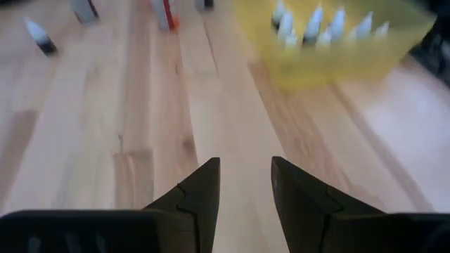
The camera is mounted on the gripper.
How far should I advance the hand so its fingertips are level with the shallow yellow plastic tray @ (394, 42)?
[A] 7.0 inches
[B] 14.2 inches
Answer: [A] 7.0 inches
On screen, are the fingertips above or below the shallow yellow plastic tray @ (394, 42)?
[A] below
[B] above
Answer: [A] below
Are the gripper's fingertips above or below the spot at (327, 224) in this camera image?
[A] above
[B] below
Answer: [A] above
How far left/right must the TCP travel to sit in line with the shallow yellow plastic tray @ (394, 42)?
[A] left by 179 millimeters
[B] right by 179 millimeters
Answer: [B] right by 179 millimeters
